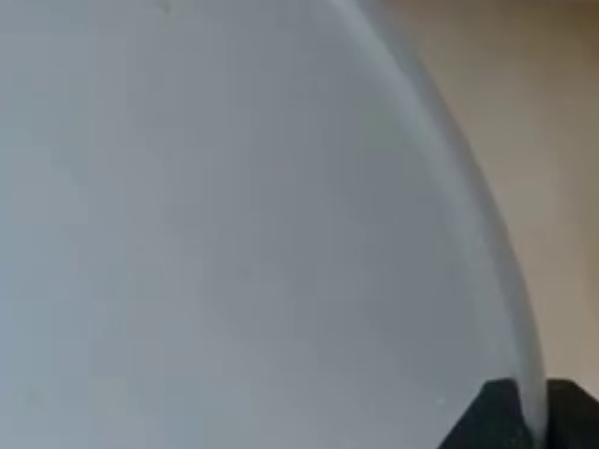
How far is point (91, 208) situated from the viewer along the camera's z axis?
14.4cm

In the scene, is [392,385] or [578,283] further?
[578,283]

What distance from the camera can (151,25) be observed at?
0.118 m

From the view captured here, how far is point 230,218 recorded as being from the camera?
12.7cm

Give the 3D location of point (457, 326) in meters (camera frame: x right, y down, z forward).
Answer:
(0.022, 0.014, 0.105)

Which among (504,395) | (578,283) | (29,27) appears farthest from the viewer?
(578,283)

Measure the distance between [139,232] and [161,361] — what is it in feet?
0.085

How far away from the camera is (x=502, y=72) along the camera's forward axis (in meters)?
0.299

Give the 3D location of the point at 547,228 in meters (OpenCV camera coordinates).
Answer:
(0.095, 0.001, 0.285)

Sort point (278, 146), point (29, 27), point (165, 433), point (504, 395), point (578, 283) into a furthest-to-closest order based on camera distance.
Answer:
1. point (578, 283)
2. point (165, 433)
3. point (29, 27)
4. point (278, 146)
5. point (504, 395)

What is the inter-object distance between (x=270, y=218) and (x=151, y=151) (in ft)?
0.077

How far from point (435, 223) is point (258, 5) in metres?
0.036

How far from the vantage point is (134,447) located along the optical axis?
162 millimetres

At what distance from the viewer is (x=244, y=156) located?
11.8cm

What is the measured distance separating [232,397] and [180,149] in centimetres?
4.6

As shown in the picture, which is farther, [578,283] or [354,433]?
[578,283]

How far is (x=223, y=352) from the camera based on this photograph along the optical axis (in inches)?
5.53

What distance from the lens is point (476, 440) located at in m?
0.080

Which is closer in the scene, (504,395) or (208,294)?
(504,395)

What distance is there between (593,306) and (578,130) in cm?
6.6

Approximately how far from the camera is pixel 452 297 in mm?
104

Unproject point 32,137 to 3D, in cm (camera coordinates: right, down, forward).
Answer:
(-4.4, -1.4, 14.5)

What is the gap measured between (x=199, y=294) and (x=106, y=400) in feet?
0.128
